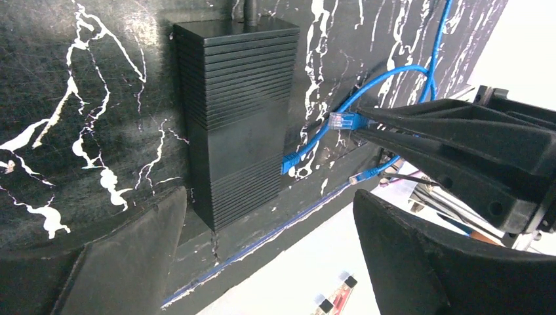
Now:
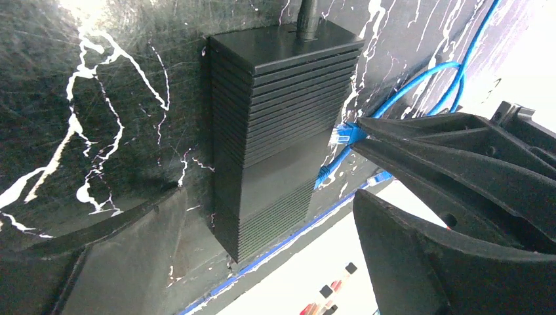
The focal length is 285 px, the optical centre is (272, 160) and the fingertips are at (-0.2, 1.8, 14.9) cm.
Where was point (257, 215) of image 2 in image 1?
[227, 182]
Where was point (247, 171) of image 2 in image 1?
[211, 134]
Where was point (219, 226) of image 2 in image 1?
[198, 200]
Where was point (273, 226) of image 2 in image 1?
[245, 197]
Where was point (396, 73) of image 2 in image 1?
[354, 70]
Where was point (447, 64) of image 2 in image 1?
[408, 67]
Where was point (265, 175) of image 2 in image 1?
[229, 141]
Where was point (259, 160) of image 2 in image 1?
[221, 125]
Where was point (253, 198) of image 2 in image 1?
[221, 163]
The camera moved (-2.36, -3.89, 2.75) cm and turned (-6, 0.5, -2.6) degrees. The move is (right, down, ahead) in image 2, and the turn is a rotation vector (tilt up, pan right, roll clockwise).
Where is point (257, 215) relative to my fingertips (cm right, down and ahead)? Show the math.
In image 1: (227, 182)
Lens distortion: small
Corrected for the turn = (227, 182) rotated by (6, -0.5, 2.6) degrees = (224, 150)
Disparity in y = 150 - 215 = -65 px
Pixels from centre = 150 - 160 = -10 px
Depth = (focal length · move down - pixels from centre · move ahead) / disparity = (285 · (-3.89) - (-10) · 2.75) / (-65) = (-1108.65 - (-27.5)) / (-65) = -1081.15 / (-65) = 16.6 cm
Right of the camera = (x - centre x) · depth / focal length = (257 - 272) · 16.6 / 285 = -0.9 cm
Down from the camera = (y - centre y) · depth / focal length = (215 - 160) · 16.6 / 285 = 3.2 cm
From the fingertips = (right, down, depth) - fingertips = (-0.9, 3.2, 16.6) - (-0.2, 1.8, 14.9) = (-0.7, 1.4, 1.7) cm
Between the fingers? no
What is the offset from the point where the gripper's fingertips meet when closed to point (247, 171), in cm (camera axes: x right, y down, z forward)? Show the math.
In image 1: (211, 134)
Lens distortion: small
Corrected for the turn = (211, 134) rotated by (6, -0.5, 2.6) degrees = (209, 101)
Disparity in y = 101 - 171 = -70 px
Pixels from centre = 101 - 160 = -59 px
Depth = (focal length · move down - pixels from centre · move ahead) / disparity = (285 · (-3.89) - (-59) · 2.75) / (-70) = (-1108.65 - (-162.25)) / (-70) = -946.4 / (-70) = 13.5 cm
Right of the camera = (x - centre x) · depth / focal length = (247 - 272) · 13.5 / 285 = -1.2 cm
Down from the camera = (y - centre y) · depth / focal length = (171 - 160) · 13.5 / 285 = 0.5 cm
From the fingertips = (right, down, depth) - fingertips = (-1.2, 0.5, 13.5) - (-0.2, 1.8, 14.9) = (-1.0, -1.3, -1.4) cm
Between the fingers? no
